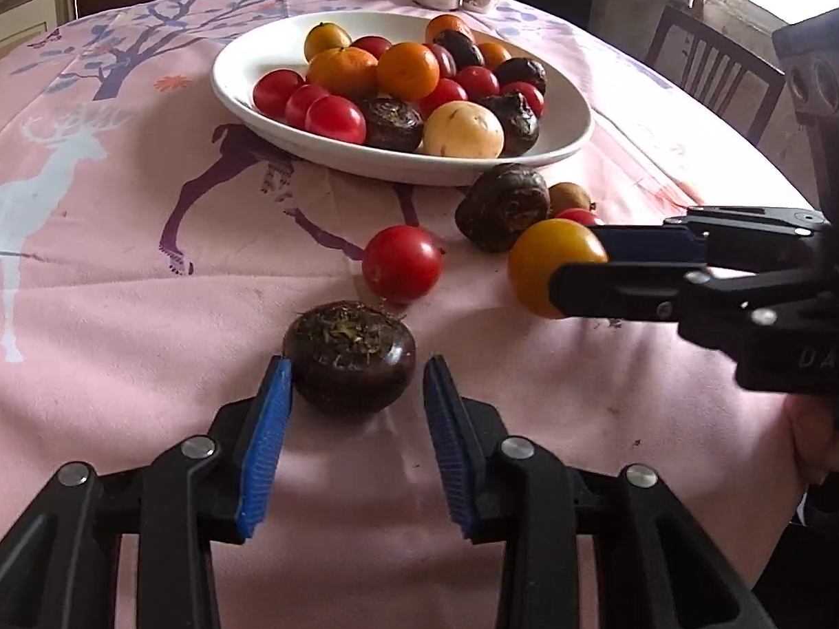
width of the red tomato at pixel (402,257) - 3.0 centimetres
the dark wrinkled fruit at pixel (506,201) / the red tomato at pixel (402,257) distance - 5.2 centimetres
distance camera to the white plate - 29.7 centimetres
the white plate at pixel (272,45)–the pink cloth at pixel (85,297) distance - 24.0 centimetres
